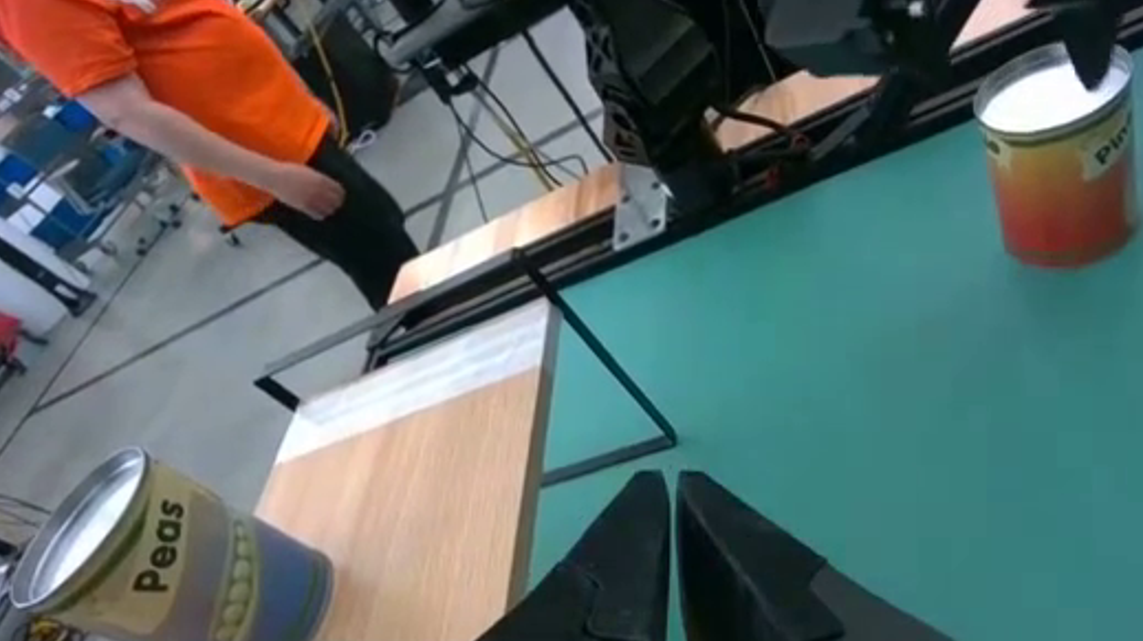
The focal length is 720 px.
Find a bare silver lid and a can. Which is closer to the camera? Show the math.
Bare silver lid: pixel (82, 523), depth ≈ 27.8 cm
Can: pixel (1056, 124), depth ≈ 33.7 cm
Compare the depths: 27.8 < 33.7
Closer to the camera: bare silver lid
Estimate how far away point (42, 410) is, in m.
4.29
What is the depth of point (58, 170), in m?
4.86
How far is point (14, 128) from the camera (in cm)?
465.6
